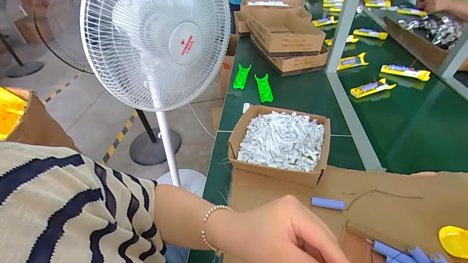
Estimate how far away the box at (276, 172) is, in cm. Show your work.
Edges: (231, 133), (328, 158)
Physical size ≈ 26.4 cm
Apparent size = √((328 - 231)² + (158 - 133)²) = 100 px
Focal length ≈ 220 px
Depth = focal length × physical size / apparent size = 220 × 26.4 / 100 = 58.1 cm
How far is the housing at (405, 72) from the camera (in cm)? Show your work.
Edges: (381, 66), (430, 77)
Physical size ≈ 19.9 cm
Apparent size = √((430 - 381)² + (77 - 66)²) = 50 px
Depth = focal length × physical size / apparent size = 220 × 19.9 / 50 = 87.6 cm
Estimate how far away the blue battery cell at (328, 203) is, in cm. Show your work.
Edges: (310, 200), (345, 206)
Physical size ≈ 7.4 cm
Apparent size = √((345 - 310)² + (206 - 200)²) = 36 px
Depth = focal length × physical size / apparent size = 220 × 7.4 / 36 = 45.2 cm
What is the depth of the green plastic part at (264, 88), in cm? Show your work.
Edges: (265, 73), (271, 101)
Physical size ≈ 10.9 cm
Apparent size = √((271 - 265)² + (101 - 73)²) = 29 px
Depth = focal length × physical size / apparent size = 220 × 10.9 / 29 = 82.7 cm
